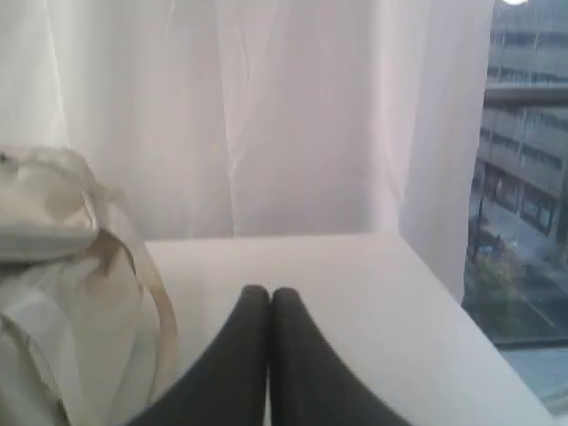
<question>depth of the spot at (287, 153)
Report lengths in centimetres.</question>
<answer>70.4 cm</answer>
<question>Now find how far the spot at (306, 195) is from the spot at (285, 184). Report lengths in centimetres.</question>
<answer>3.6 cm</answer>
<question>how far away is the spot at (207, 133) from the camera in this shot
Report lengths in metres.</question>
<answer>0.684 m</answer>
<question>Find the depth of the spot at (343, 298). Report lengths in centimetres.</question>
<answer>58.3 cm</answer>
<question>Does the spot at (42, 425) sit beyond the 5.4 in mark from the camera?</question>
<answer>yes</answer>
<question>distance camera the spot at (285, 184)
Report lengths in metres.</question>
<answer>0.721 m</answer>
